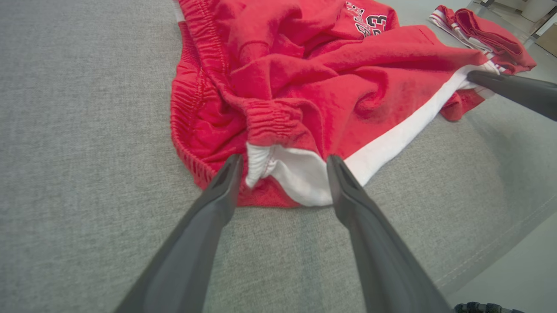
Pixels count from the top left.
### Is the spot at pixel (512, 168) located more distant from the camera compared to the spot at pixel (191, 44)?
Yes.

### Please tell me the depth of the spot at pixel (252, 247) as seen from the camera. Use centimeters. Just the number.
11

### How far does the white hem @ (300, 174) lie from the point of view of this shot? Use centimeters. Just the number.
12

### 6.4 cm — is the spot at pixel (399, 205) closer than that to the camera?
No.

